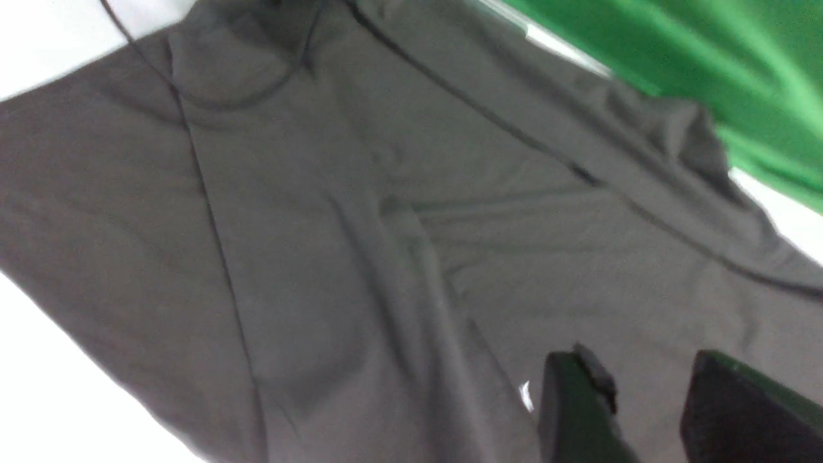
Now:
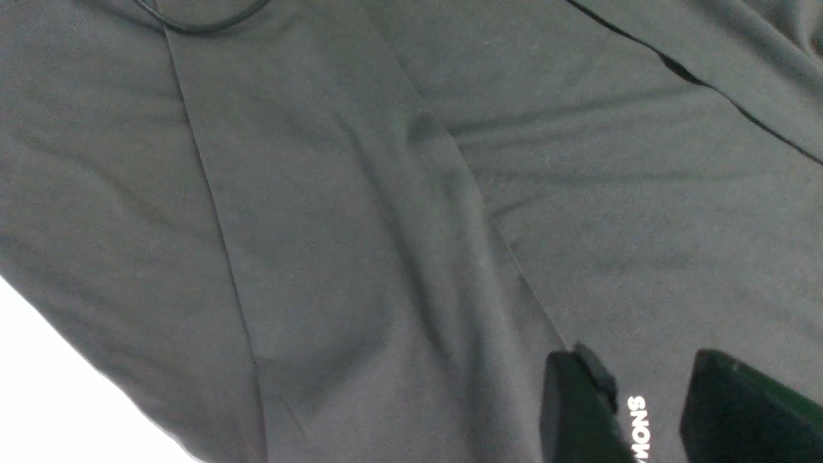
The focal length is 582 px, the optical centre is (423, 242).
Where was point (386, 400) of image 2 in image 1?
[363, 412]
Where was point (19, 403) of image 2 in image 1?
[47, 411]
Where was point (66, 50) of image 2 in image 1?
[105, 136]
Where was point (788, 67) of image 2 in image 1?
[662, 175]
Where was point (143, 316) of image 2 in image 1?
[160, 341]
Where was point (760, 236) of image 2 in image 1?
[649, 294]
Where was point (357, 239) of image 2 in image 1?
[340, 286]
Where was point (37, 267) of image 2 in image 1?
[70, 300]
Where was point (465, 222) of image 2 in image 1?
[425, 276]
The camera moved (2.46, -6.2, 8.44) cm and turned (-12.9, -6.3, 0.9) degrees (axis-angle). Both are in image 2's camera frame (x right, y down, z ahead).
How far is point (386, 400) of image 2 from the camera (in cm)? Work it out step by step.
In image 1: (363, 412)
Lens distortion: small
With the camera's turn undone = (363, 412) rotated by (12.9, 6.3, -0.9) degrees = (430, 276)
Parallax in y = 276 - 400 = -124 px
Pixels from centre = 276 - 242 = 34 px
Depth = (focal length × move down - pixels from centre × move ahead) / parallax = (582 × (-6.2) - 34 × 8.44) / (-124) = (-3608.4 - 286.96) / (-124) = -3895.36 / (-124) = 31.4 cm
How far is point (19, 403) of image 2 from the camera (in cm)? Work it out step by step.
In image 1: (47, 411)
Lens distortion: small
With the camera's turn undone = (47, 411) rotated by (12.9, 6.3, -0.9) degrees = (145, 274)
Parallax in y = 274 - 403 = -129 px
Pixels from centre = 274 - 242 = 32 px
Depth = (focal length × move down - pixels from centre × move ahead) / parallax = (582 × (-6.2) - 32 × 8.44) / (-129) = (-3608.4 - 270.08) / (-129) = -3878.48 / (-129) = 30.1 cm
